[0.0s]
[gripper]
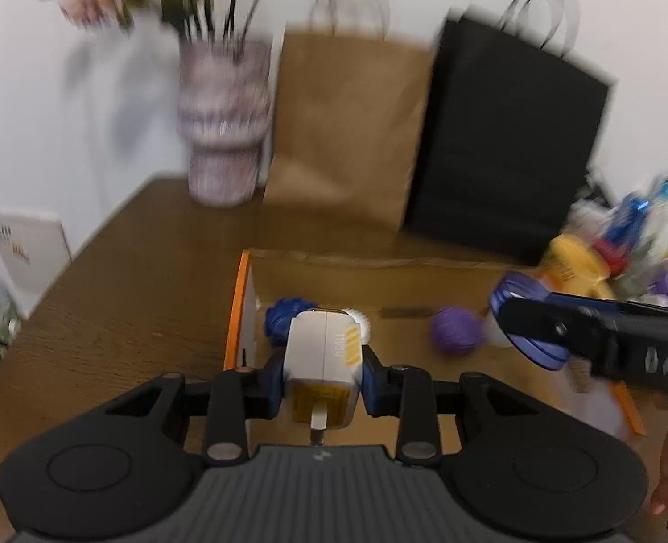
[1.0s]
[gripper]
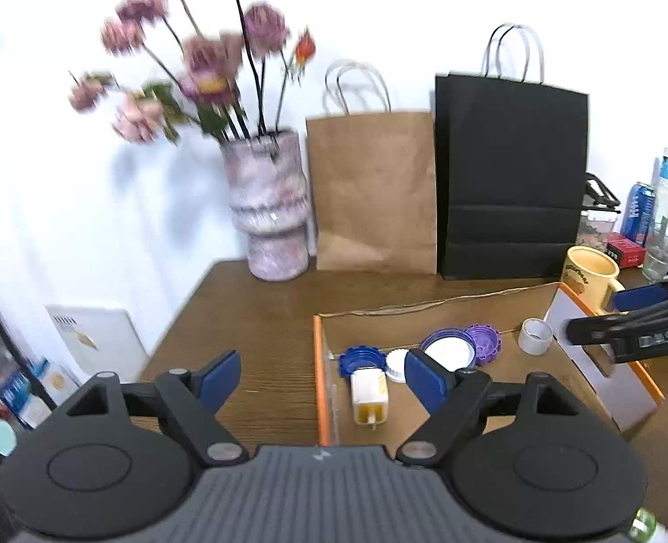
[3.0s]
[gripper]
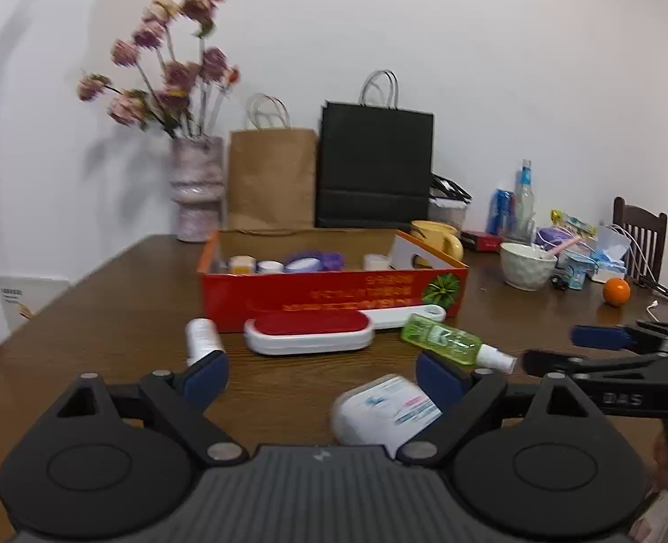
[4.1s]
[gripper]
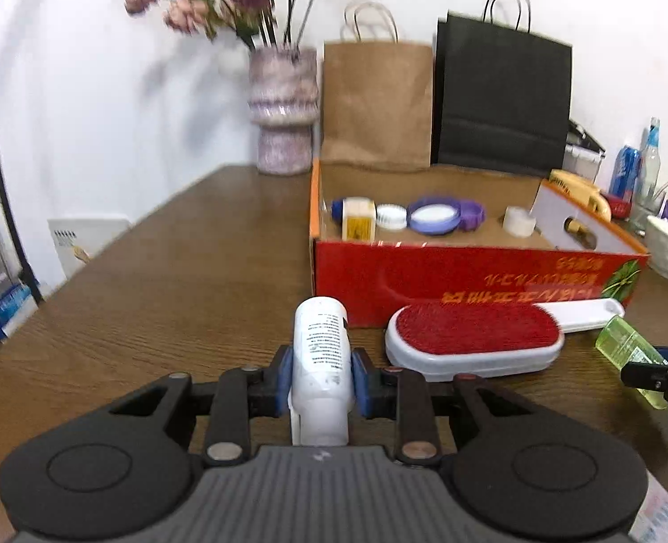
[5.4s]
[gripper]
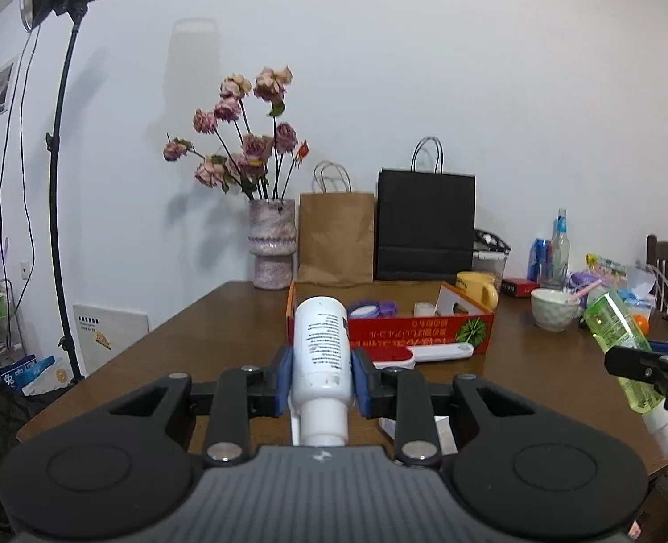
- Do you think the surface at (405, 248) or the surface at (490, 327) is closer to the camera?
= surface at (490, 327)
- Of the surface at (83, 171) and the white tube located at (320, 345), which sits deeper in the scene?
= surface at (83, 171)
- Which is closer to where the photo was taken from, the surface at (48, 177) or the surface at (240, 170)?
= surface at (240, 170)
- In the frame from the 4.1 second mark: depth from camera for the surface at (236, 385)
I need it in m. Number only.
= 0.091
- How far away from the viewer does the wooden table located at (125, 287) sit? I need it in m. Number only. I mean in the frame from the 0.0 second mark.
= 0.308
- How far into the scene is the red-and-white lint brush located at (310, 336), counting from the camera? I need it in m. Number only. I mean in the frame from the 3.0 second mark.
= 0.315
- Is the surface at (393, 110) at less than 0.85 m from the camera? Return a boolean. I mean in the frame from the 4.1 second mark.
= True
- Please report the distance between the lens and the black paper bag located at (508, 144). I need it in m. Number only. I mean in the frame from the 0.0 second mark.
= 0.375
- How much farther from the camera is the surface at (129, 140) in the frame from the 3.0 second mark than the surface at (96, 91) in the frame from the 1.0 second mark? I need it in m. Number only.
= 0.351
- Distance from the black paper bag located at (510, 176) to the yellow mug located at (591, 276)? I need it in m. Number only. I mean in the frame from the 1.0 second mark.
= 0.194
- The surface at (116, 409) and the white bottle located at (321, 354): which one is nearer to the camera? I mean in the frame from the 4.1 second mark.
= surface at (116, 409)
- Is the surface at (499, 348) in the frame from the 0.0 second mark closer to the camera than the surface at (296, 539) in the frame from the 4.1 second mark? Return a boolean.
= False
